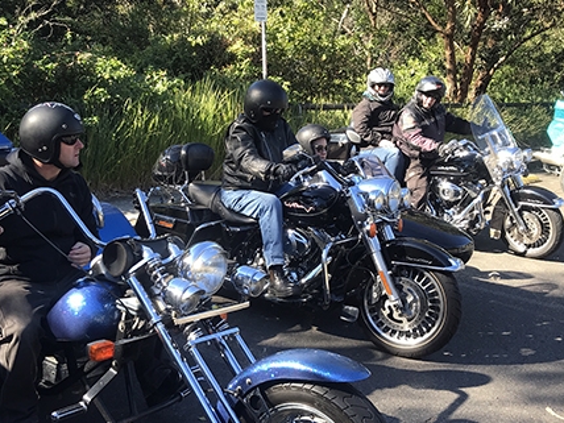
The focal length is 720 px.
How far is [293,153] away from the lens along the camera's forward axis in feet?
13.2

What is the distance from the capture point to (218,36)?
12291 millimetres

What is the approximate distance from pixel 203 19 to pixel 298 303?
33.4 ft

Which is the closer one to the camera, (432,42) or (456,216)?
(456,216)

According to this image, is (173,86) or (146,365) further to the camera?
(173,86)

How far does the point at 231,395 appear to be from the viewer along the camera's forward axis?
9.11 ft

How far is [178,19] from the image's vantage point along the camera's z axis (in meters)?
13.5

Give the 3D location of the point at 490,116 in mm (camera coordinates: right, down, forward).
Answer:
(2004, -912, 7039)

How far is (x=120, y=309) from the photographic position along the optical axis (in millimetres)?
2888

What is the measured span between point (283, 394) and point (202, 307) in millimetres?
464

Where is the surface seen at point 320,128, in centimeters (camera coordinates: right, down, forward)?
(28, -59, 517)

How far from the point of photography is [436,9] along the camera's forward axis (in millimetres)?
17275

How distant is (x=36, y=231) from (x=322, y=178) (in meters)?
1.98

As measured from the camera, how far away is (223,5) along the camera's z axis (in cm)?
1537

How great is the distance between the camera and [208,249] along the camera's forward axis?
2.76m

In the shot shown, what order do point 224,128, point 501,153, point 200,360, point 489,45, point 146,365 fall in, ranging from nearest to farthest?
point 200,360, point 146,365, point 501,153, point 224,128, point 489,45

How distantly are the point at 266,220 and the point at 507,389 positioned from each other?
176cm

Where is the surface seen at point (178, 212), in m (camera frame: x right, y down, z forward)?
(-0.77, 0.01, 5.34)

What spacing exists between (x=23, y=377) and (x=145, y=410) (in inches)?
20.6

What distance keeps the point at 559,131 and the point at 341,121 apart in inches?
130

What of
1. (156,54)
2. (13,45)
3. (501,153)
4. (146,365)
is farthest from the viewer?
(156,54)

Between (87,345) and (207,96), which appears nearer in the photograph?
(87,345)

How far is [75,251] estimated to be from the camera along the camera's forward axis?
127 inches
